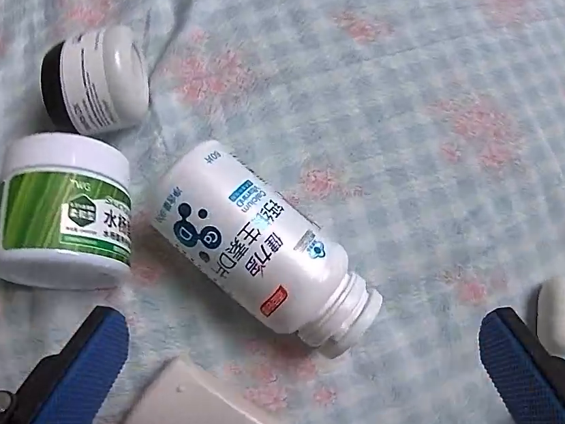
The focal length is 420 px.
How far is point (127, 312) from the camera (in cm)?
19.3
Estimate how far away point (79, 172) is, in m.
0.163
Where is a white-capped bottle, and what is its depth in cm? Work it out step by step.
Position in the image: (233, 227)
Endpoints: (168, 171), (361, 335)
Size in the image = sqrt((361 - 168)**2 + (335 - 171)**2) = 253 px
Actual size ~ 10.5 cm
Distance from the camera = focal length * actual size / size in the image = 420 * 10.5 / 253 = 17.4 cm
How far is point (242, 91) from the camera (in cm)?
22.2
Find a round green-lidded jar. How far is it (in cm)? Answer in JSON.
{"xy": [63, 192], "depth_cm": 15.8}
